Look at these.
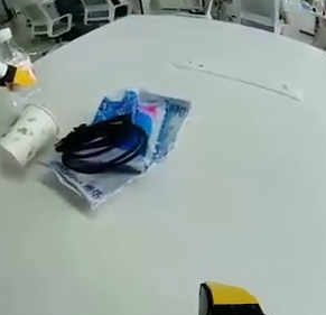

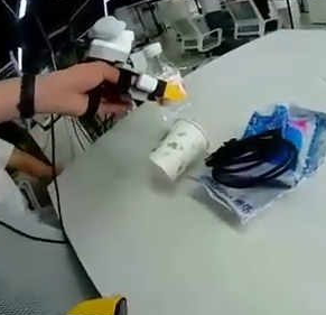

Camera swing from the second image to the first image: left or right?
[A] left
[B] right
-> [B]
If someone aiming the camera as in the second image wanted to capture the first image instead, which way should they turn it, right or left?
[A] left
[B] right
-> [B]
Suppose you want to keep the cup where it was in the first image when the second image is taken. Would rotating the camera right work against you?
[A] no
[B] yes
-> [A]
